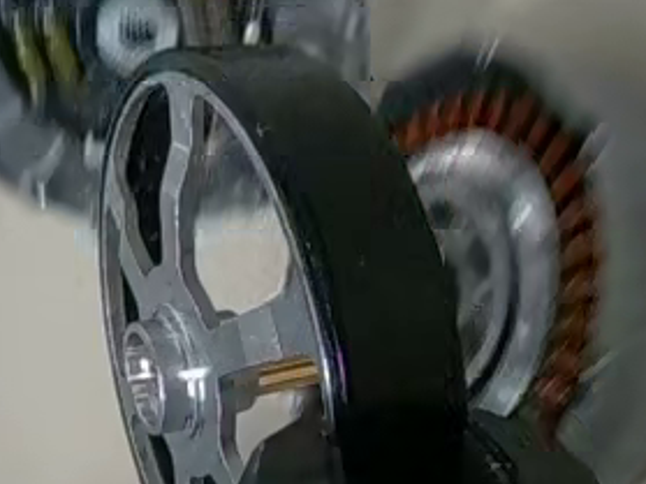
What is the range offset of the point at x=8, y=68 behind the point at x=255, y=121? approximately 8.7 cm
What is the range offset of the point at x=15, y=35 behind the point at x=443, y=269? approximately 9.1 cm
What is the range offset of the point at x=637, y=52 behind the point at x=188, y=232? approximately 3.9 cm
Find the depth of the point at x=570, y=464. approximately 7.8 cm
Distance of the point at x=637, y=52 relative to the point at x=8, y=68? approximately 12.1 cm
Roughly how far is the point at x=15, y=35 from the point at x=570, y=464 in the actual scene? approximately 14.5 cm
